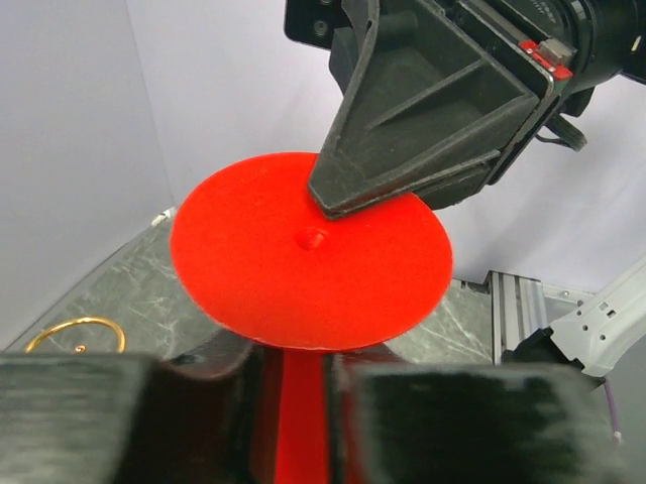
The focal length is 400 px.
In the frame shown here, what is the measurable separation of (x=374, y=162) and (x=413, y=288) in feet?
0.146

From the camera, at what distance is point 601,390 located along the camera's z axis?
568mm

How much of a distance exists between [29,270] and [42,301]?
66 mm

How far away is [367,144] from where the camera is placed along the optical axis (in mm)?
127

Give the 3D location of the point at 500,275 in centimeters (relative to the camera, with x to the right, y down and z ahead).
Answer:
(34.4, 6.0, 75.9)

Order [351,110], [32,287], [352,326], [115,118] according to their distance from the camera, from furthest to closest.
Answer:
1. [115,118]
2. [32,287]
3. [351,110]
4. [352,326]

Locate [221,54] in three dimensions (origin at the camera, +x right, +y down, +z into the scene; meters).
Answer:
(-0.171, -0.324, 0.669)

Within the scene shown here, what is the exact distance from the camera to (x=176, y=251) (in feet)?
0.307

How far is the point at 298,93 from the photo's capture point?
2.192ft

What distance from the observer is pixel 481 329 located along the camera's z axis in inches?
25.94

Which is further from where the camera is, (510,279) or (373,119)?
(510,279)

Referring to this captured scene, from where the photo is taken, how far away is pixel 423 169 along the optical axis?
0.124 m

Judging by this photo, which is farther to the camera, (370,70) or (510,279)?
(510,279)

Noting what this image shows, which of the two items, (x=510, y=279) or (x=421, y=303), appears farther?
(x=510, y=279)

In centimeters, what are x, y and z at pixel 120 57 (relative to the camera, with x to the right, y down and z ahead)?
(-35.0, -32.5, 68.0)

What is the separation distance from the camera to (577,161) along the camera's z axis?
0.595 meters

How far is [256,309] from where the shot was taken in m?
0.087

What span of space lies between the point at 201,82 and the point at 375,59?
65.5cm

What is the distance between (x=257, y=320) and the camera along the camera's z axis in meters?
0.085

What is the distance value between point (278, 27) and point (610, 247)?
657 millimetres

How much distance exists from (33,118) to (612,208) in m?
0.888

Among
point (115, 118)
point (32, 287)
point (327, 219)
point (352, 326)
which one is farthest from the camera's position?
point (115, 118)

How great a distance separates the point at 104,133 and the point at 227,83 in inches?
9.22
